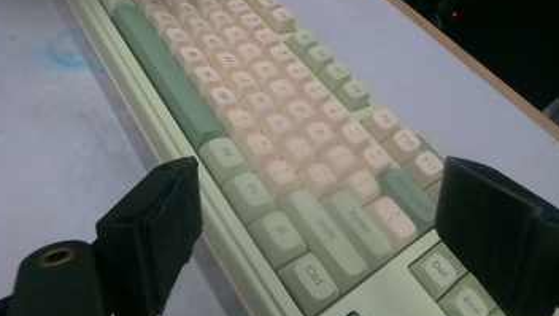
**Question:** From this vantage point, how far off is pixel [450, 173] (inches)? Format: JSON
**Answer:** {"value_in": 3.6}

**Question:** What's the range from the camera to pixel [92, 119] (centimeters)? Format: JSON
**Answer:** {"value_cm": 19.2}

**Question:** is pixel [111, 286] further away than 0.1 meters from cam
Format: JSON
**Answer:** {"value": false}

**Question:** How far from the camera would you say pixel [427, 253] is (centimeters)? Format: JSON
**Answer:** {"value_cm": 16.6}

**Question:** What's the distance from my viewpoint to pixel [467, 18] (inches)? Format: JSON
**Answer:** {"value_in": 66.5}

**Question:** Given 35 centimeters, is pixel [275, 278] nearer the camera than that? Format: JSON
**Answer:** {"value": true}

